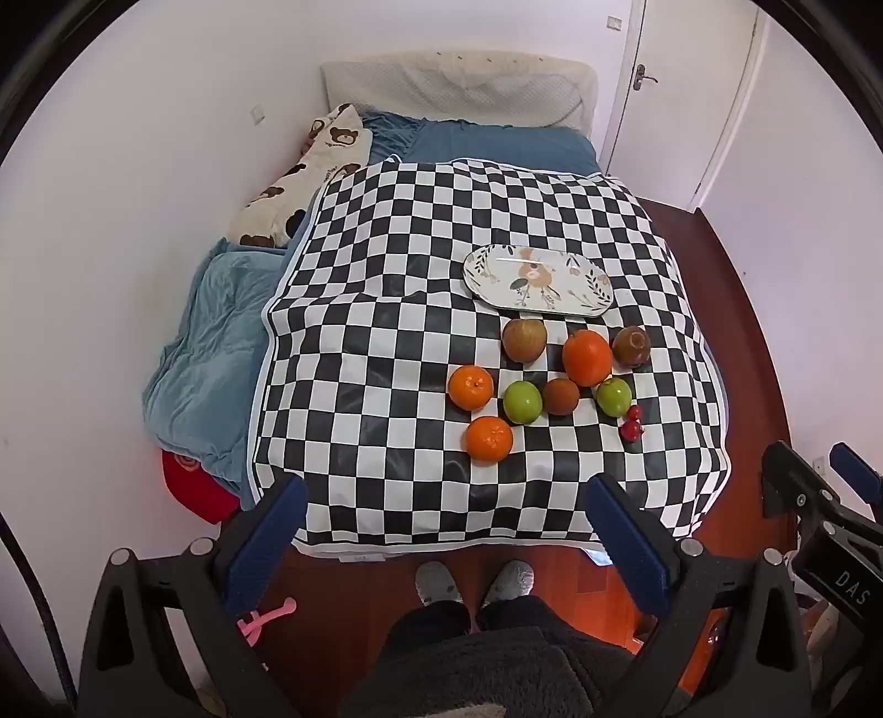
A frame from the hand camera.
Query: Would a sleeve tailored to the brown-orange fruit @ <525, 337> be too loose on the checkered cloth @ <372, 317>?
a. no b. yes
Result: a
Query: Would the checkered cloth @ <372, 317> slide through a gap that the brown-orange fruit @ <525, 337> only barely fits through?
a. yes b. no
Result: b
